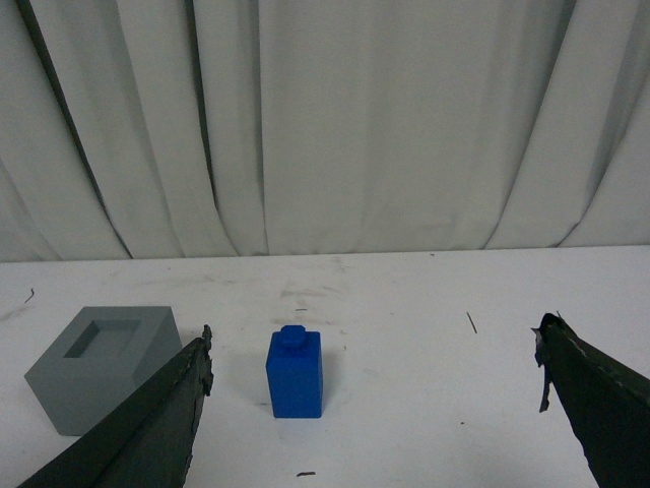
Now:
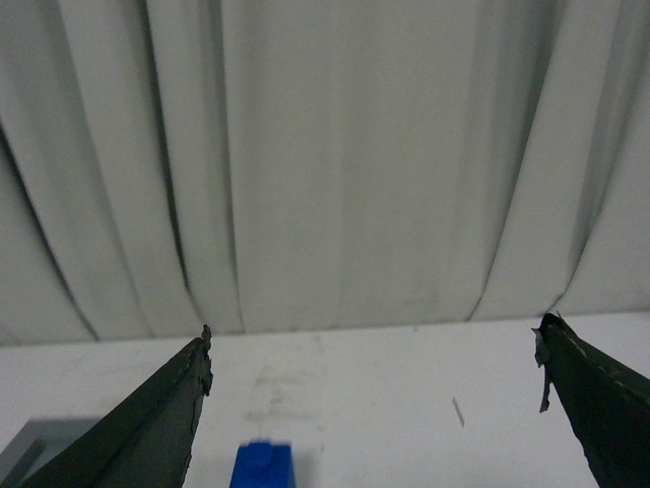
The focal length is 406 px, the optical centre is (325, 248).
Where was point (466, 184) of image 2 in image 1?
[490, 106]
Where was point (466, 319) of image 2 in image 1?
[482, 246]
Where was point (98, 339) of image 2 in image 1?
[132, 256]
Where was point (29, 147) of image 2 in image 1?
[70, 58]
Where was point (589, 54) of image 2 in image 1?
out of view
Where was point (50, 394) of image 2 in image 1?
[93, 301]
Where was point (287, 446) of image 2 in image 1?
[317, 333]
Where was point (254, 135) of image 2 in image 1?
[285, 50]
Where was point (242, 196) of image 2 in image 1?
[271, 114]
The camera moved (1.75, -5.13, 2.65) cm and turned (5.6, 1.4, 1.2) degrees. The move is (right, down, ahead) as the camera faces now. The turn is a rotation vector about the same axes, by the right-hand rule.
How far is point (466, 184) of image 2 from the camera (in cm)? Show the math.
Match in image 1: (490, 106)
Lens distortion: small
Corrected for the turn = (490, 106) rotated by (-5.6, -1.4, -1.2) degrees = (472, 147)
Parallax in y = 147 - 184 = -37 px
Pixels from centre = 147 - 248 = -101 px
Depth = (focal length * move down - pixels from centre * move ahead) / parallax = (406 * (-5.13) - (-101) * 2.65) / (-37) = (-2082.78 - (-267.65)) / (-37) = -1815.13 / (-37) = 49.1 cm
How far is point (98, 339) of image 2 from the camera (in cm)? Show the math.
Match in image 1: (132, 256)
Lens distortion: small
Corrected for the turn = (132, 256) rotated by (-5.6, -1.4, -1.2) degrees = (119, 300)
Parallax in y = 300 - 339 = -39 px
Pixels from centre = 300 - 248 = 52 px
Depth = (focal length * move down - pixels from centre * move ahead) / parallax = (406 * (-5.13) - 52 * 2.65) / (-39) = (-2082.78 - 137.8) / (-39) = -2220.58 / (-39) = 56.9 cm
